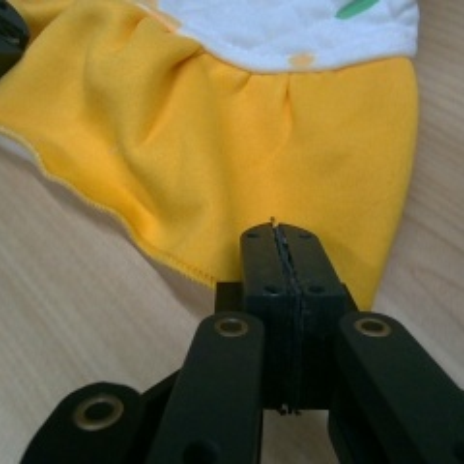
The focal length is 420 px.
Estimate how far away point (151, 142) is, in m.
0.100
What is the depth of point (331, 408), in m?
0.072
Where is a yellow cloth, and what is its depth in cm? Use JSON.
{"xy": [203, 147], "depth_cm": 9.7}
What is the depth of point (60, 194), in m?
0.124
